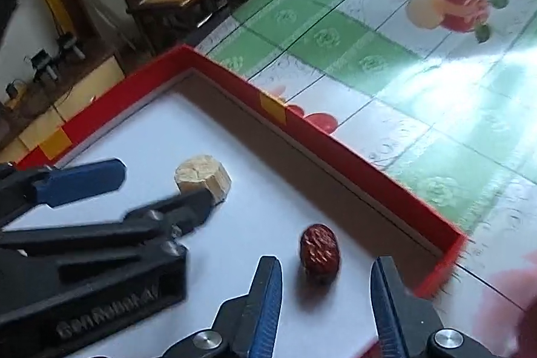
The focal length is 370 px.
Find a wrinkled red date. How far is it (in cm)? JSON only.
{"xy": [318, 243], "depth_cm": 16.0}
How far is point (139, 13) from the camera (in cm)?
135.6
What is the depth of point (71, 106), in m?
1.35
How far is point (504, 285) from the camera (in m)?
0.15
